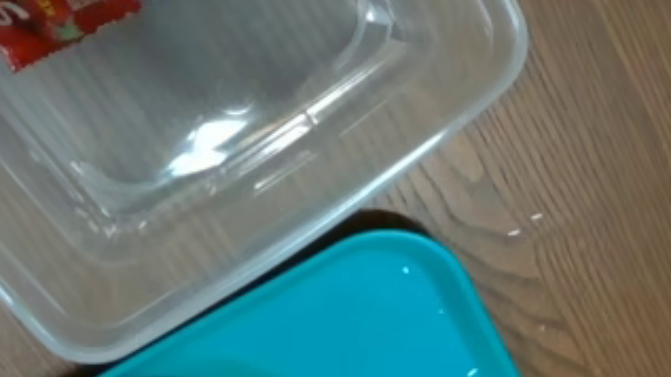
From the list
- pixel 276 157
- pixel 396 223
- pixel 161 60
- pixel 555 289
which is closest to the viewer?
pixel 161 60

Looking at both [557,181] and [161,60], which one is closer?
[161,60]

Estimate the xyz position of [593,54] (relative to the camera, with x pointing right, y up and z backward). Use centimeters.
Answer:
(12.9, 6.7, -34.1)

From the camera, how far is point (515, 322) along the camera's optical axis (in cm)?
37.1

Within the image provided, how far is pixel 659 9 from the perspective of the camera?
34.2 cm

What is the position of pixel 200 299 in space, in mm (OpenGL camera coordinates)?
(-63, -52, -322)

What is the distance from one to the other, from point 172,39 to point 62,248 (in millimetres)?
107

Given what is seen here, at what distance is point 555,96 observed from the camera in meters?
0.343

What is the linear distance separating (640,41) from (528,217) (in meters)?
0.105

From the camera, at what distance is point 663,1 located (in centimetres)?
34.2

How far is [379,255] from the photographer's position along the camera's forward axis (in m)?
0.342

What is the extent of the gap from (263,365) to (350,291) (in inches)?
2.25

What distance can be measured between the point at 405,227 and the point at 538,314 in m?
0.094

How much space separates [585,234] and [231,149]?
0.631 feet

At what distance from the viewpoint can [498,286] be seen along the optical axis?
0.363 meters

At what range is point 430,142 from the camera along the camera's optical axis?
328 millimetres

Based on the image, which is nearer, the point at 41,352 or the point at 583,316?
the point at 41,352

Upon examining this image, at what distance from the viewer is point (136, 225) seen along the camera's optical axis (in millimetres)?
315

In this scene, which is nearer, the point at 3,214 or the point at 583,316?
the point at 3,214

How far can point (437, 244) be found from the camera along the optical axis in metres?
0.339

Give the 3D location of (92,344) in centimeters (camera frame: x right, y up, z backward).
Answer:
(-11.3, -7.2, -31.9)

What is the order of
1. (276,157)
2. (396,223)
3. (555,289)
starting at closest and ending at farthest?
(276,157), (396,223), (555,289)

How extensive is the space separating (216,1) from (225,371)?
177 millimetres
